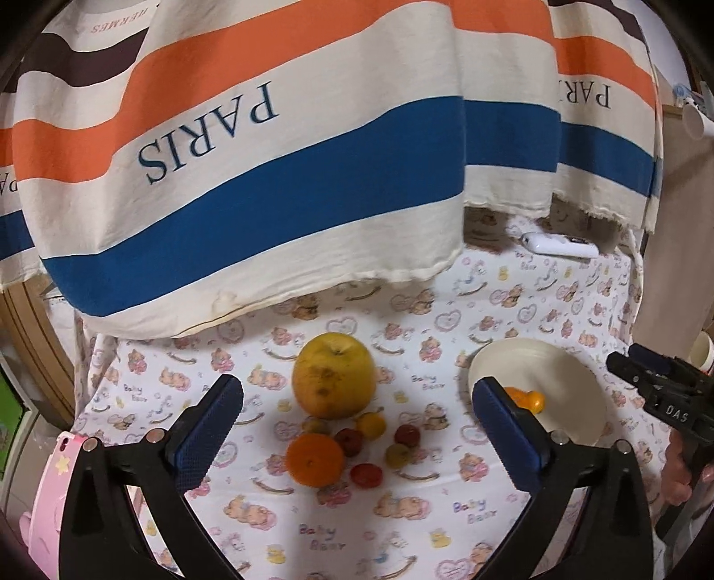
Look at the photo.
Prompt: Could you estimate how far pixel (553, 138) is from the camera?
Response: 175 mm, roughly.

Prompt: Could you estimate how far pixel (588, 338) is from the camera?
Response: 355 mm, roughly.

Prompt: Could you estimate how far pixel (323, 341) is from the camera?
Response: 270 mm, roughly.

Prompt: Could you estimate how far pixel (474, 424) is from the camera?
Response: 253 mm, roughly.

